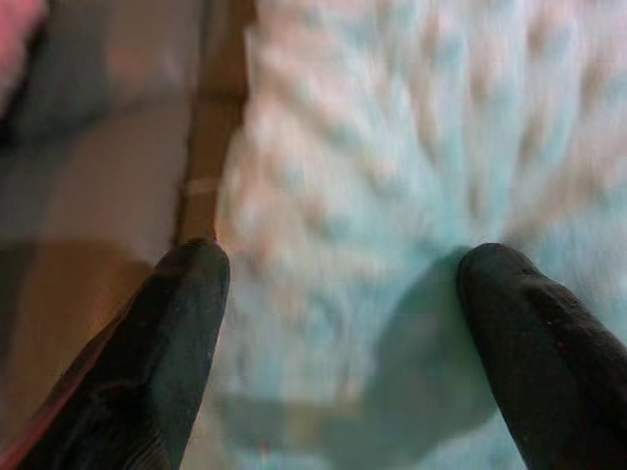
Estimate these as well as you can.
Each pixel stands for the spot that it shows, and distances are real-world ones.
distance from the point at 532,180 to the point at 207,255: 3 in
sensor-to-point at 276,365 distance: 4 in
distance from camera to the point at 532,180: 4 in
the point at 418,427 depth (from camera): 4 in
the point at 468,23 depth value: 4 in
